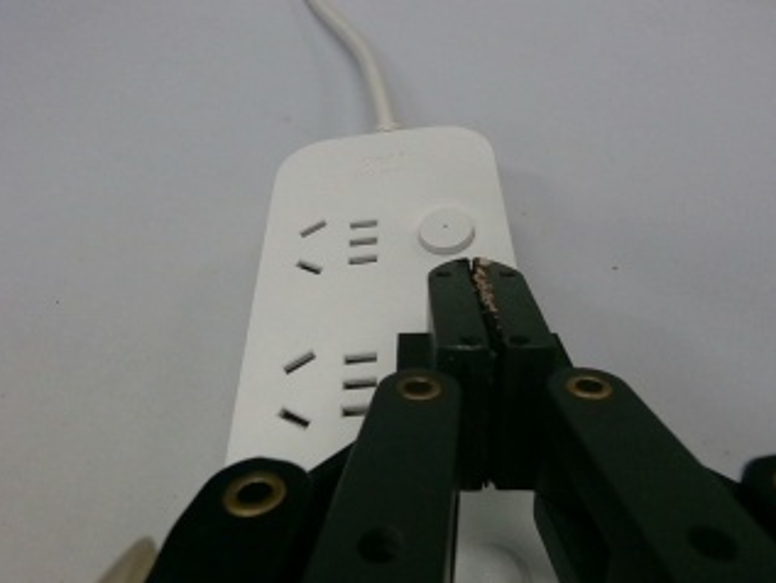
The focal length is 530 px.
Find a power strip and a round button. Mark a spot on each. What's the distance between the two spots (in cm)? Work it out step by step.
Power strip: at (388, 206), depth: about 14.6 cm
Round button: at (446, 229), depth: about 13.6 cm
Offset across the image: about 1.7 cm
Depth offset = 14.6 - 13.6 = 1.0 cm
Distance = sqrt(offset across the image^2 + depth offset^2) = sqrt(1.7^2 + 1.0^2) = 2.0 cm
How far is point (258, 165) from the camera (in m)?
0.217
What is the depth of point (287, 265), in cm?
13.8
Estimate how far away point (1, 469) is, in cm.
14.6
